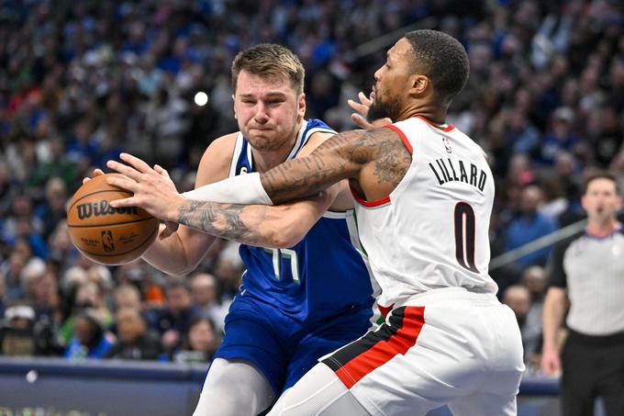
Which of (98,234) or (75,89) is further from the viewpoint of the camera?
(75,89)

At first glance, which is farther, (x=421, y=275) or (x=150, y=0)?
(x=150, y=0)

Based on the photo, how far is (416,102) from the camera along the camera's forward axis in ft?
11.6

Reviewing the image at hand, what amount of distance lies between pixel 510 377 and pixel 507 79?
8.87 metres

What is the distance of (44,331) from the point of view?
29.1ft

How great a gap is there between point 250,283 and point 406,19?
1120 cm

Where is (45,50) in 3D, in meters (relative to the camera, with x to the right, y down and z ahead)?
(-4.75, -2.81, 16.97)

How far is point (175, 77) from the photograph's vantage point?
15094 millimetres

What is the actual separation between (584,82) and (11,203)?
26.1ft

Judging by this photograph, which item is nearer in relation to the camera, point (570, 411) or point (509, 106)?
point (570, 411)

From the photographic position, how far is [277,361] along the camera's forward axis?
4.03 metres

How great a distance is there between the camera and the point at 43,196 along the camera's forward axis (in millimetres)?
13219

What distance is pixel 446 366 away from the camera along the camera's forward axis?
3.20 meters

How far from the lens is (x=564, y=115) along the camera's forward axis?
10.7 metres

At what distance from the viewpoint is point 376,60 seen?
14156 mm

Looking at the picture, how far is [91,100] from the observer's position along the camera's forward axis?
14.9m

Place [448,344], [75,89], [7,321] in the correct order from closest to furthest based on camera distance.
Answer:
[448,344], [7,321], [75,89]

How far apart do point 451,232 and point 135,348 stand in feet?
18.2

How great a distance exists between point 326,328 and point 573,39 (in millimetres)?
9079

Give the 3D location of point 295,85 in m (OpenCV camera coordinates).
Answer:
(-0.07, -0.51, 3.98)

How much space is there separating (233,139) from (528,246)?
5993 millimetres

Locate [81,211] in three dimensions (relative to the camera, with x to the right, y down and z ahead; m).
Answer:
(-0.90, 0.01, 3.71)

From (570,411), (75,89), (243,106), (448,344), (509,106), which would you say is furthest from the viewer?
(75,89)
